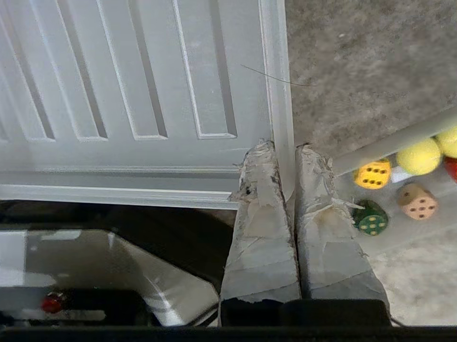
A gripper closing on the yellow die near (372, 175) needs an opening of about 61 millimetres.
